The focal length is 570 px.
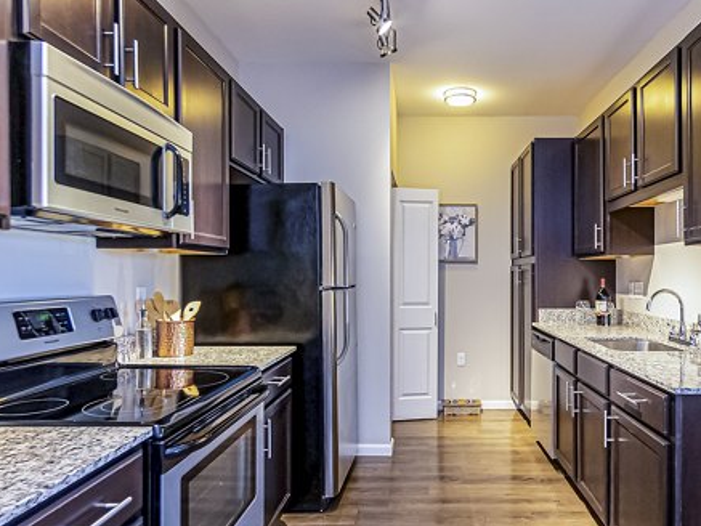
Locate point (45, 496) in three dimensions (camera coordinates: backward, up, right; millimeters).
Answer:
(-1026, -407, -528)

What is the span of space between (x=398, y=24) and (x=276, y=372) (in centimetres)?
213

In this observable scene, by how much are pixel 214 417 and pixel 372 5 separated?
2.40 metres

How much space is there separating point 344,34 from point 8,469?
3089 mm

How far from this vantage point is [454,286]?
5320 mm

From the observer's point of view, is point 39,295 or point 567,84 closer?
point 39,295

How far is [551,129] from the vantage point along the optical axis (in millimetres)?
5297

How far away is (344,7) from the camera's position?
3187mm

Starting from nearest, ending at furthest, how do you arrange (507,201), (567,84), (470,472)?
(470,472), (567,84), (507,201)

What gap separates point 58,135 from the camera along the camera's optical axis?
1522mm

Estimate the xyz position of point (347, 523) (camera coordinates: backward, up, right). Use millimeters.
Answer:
(-2871, -1333, -14)

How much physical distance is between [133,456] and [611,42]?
3.60m

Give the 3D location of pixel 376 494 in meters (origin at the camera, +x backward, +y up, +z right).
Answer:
(-3.23, -1.34, 0.15)

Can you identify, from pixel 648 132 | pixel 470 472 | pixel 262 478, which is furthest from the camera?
pixel 470 472

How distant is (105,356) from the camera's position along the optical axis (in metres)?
2.21

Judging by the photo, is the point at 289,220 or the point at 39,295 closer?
the point at 39,295

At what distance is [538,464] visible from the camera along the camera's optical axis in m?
3.63

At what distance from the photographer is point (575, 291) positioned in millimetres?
4186

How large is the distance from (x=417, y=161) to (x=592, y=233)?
2.02m

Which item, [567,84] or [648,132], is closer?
[648,132]

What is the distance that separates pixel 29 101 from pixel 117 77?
516mm

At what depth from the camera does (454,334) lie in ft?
17.3

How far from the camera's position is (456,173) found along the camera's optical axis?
17.6 feet
